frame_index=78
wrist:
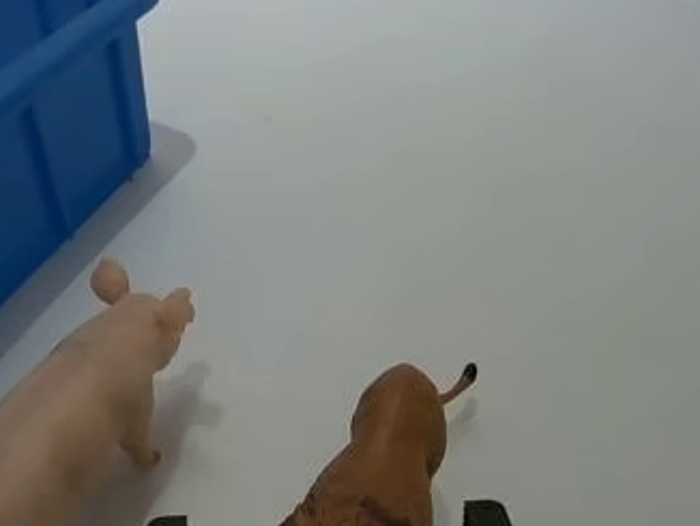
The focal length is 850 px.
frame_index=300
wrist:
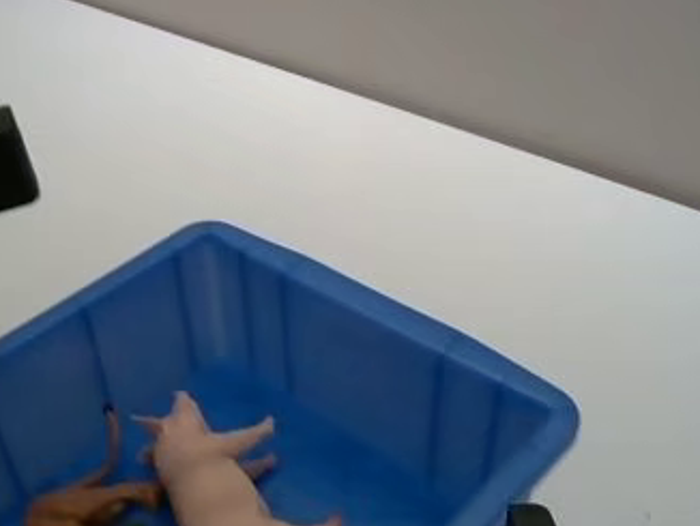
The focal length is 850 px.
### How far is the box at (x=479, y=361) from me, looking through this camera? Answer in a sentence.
Looking through the camera, the box at (x=479, y=361) is about 29.0 centimetres away.

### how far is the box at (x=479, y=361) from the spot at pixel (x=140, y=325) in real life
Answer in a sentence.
As the crow flies, the spot at pixel (x=140, y=325) to the box at (x=479, y=361) is 13.8 centimetres.

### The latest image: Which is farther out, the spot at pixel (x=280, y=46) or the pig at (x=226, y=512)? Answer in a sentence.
For the spot at pixel (x=280, y=46) versus the pig at (x=226, y=512), the deeper object is the spot at pixel (x=280, y=46).

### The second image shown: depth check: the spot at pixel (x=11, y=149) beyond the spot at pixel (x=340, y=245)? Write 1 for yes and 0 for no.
0

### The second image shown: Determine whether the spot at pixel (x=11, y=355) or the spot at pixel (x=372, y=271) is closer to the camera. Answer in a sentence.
Comparing the spot at pixel (x=11, y=355) with the spot at pixel (x=372, y=271), the nearer to the camera is the spot at pixel (x=11, y=355).

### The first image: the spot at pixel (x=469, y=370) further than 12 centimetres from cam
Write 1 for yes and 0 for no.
1

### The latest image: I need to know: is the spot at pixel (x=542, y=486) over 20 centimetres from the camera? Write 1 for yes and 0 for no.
1

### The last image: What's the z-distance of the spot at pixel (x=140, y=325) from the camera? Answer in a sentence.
The camera is separated from the spot at pixel (x=140, y=325) by 33.8 centimetres.

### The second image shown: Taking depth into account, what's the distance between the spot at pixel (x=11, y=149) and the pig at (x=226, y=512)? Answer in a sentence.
The vector from the spot at pixel (x=11, y=149) to the pig at (x=226, y=512) has a length of 17.2 centimetres.

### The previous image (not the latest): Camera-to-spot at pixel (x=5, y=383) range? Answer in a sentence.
The spot at pixel (x=5, y=383) is at a depth of 25.3 centimetres.

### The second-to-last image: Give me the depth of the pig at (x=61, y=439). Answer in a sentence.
Along the camera's viewing axis, the pig at (x=61, y=439) is 18.9 centimetres out.

